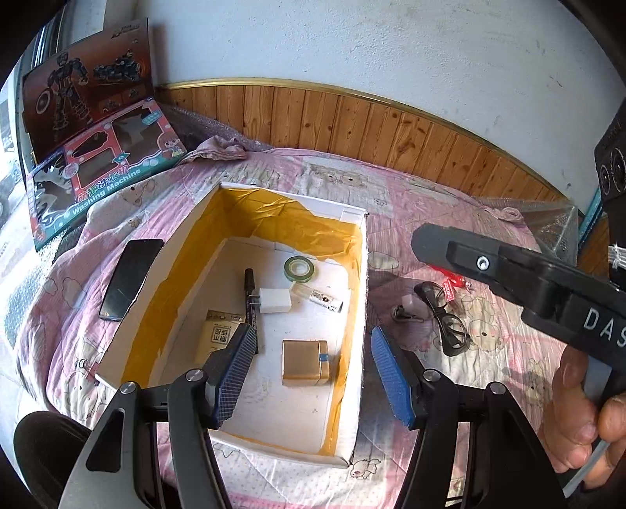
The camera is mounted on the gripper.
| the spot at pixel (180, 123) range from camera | 58.5cm |
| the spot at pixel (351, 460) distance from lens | 12.9cm |
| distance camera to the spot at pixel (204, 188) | 51.9cm |
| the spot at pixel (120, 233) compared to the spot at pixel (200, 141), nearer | The spot at pixel (120, 233) |
